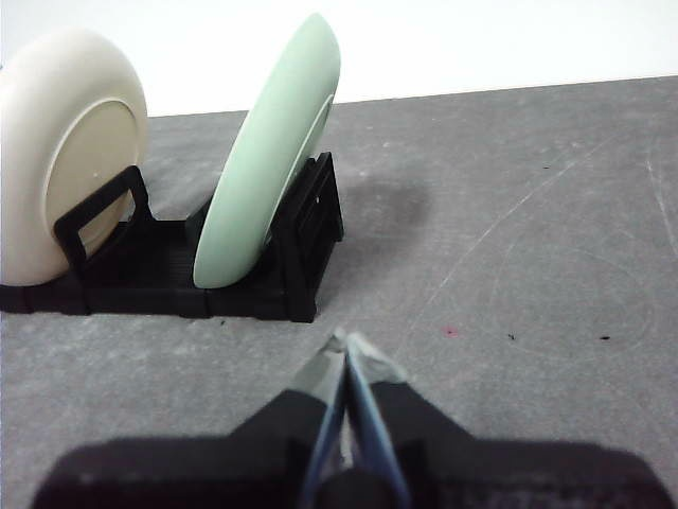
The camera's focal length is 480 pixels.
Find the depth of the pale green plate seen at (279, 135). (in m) The range from the camera to the pale green plate is 0.246 m.
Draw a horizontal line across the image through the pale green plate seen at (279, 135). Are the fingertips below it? Yes.
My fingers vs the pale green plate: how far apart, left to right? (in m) Measured left/right from the fingertips, the pale green plate sits 0.035 m left.
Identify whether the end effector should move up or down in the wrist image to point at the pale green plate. Per the wrist feed, pointing the jaws at the pale green plate needs a move up.
